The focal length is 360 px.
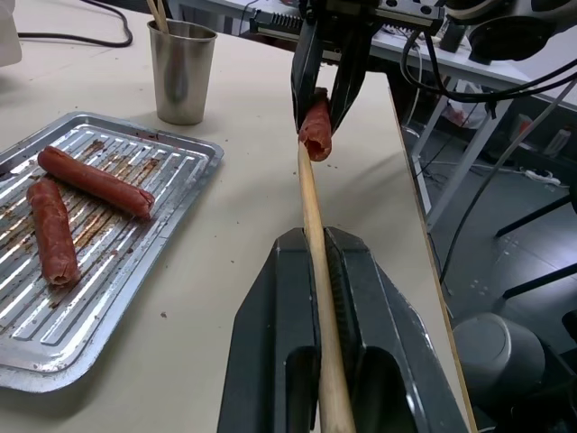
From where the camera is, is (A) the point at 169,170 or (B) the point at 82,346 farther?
(A) the point at 169,170

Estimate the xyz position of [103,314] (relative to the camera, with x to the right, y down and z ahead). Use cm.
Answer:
(-8.8, 4.6, 17.3)

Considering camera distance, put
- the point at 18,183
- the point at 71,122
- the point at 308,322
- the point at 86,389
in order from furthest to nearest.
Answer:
the point at 71,122, the point at 18,183, the point at 86,389, the point at 308,322

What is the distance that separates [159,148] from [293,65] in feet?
0.523

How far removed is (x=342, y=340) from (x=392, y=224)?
0.244 m

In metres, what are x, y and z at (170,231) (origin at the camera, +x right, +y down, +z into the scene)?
(-0.070, 0.007, 0.220)

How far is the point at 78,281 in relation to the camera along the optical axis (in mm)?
189

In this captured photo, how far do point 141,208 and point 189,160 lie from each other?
0.087 meters

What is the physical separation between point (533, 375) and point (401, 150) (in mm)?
259

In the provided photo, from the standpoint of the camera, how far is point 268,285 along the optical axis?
0.237 ft

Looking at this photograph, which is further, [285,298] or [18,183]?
[18,183]

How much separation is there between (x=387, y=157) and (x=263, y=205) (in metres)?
0.183

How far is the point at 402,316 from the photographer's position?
6.6 centimetres

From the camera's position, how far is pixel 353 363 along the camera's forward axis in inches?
2.43

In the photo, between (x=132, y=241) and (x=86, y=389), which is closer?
(x=86, y=389)

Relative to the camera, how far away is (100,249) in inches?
8.23

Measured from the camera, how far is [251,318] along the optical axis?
6.6 centimetres

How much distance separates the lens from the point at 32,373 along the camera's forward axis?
0.144 m

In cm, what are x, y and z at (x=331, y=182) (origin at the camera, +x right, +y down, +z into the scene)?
(4.3, -3.5, 32.8)

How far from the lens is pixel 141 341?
17.0 cm

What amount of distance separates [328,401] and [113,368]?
13.1cm

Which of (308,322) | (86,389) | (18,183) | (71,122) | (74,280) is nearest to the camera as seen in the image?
(308,322)

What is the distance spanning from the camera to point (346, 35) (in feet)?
0.654
